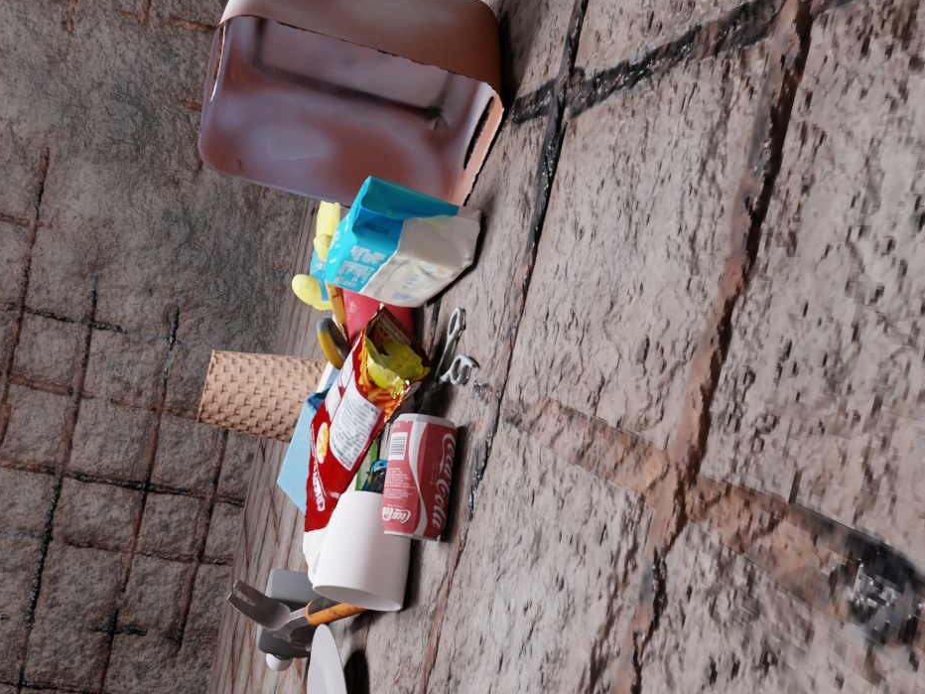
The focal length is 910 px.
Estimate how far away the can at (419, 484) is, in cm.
73.9
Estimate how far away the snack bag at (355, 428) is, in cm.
88.1
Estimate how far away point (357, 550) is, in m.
0.793
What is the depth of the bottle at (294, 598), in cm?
119.4
